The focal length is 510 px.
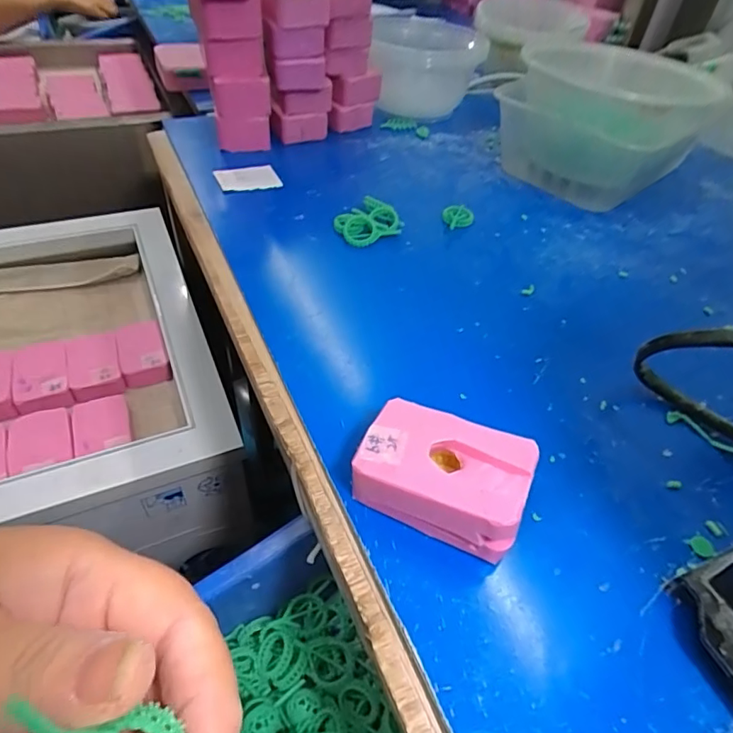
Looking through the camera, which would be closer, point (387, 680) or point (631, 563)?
point (387, 680)

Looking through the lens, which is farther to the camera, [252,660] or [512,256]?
[512,256]

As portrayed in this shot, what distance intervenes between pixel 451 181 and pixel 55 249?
0.475 metres

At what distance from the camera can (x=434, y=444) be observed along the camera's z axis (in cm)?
22.0

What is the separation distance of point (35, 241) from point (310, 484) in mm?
558

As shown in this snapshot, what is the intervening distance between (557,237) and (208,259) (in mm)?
264

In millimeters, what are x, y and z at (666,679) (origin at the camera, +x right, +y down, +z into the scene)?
(110, 115, 188)

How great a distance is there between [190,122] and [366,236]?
0.262 metres

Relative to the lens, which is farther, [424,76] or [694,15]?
[694,15]

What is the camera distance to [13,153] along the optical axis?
0.684m

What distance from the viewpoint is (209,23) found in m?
0.399

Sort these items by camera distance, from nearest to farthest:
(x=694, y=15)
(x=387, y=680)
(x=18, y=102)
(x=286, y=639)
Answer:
1. (x=387, y=680)
2. (x=286, y=639)
3. (x=694, y=15)
4. (x=18, y=102)

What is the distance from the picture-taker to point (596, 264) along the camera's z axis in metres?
0.378

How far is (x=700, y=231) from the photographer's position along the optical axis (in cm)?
42.7

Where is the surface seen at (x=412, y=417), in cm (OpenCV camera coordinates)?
(2.0, 2.3, 22.9)

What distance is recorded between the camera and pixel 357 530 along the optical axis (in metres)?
0.219

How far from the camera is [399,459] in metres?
0.214

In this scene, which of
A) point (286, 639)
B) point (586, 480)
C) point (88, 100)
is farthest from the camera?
point (88, 100)

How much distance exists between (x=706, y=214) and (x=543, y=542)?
379 millimetres

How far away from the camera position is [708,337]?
234mm

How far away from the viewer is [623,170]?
0.407 meters

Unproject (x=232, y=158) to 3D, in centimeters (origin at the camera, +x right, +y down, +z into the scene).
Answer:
(-11.6, -18.1, 44.4)

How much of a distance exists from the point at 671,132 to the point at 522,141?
0.118 meters
